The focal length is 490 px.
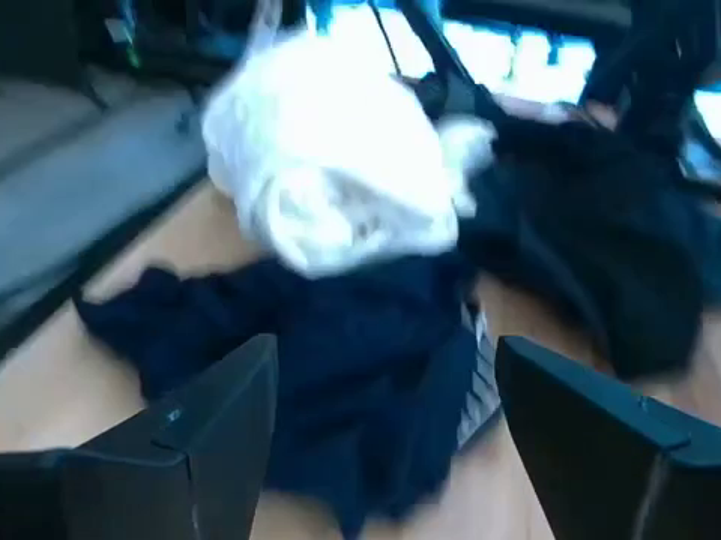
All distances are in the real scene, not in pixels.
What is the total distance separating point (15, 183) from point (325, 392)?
235.1 centimetres

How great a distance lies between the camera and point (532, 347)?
3.80 inches

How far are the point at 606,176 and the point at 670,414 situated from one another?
0.970ft

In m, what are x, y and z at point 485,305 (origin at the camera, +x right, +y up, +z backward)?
(0.085, -0.024, -0.331)

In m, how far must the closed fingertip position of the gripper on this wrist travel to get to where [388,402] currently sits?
0.098

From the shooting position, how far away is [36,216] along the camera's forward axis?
73.30 inches

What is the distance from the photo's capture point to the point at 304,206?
271 mm

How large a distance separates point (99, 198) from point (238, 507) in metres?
2.207

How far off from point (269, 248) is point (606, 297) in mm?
195

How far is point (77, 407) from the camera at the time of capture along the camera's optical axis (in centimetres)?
24.8

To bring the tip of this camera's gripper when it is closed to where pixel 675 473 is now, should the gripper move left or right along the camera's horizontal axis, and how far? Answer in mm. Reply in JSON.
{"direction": "right", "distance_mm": 27}

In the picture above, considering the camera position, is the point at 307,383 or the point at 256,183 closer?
the point at 307,383

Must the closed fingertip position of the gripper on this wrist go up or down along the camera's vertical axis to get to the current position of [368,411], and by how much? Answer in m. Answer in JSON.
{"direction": "down", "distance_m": 0.039}

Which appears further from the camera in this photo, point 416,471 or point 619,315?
point 619,315

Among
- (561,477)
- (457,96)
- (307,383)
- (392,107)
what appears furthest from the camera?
(457,96)

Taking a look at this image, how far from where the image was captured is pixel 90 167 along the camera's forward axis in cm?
216.6

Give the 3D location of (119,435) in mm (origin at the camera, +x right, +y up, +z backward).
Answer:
(-31, -21, -62)

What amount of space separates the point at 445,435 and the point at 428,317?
57mm

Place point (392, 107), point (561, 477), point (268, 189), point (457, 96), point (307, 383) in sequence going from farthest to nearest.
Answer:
point (457, 96), point (392, 107), point (268, 189), point (307, 383), point (561, 477)

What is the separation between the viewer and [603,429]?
7.0 cm

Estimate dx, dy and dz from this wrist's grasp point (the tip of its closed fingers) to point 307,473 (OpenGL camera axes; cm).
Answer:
(-3.1, -6.2, -8.2)

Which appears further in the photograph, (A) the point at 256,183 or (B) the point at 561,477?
(A) the point at 256,183

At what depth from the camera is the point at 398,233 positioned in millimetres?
306

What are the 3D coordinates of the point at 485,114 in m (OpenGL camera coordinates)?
(0.108, 0.134, -0.419)

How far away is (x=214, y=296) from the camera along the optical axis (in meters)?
0.249

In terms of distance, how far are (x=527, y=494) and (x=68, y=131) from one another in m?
2.785

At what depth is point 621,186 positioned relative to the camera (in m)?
0.317
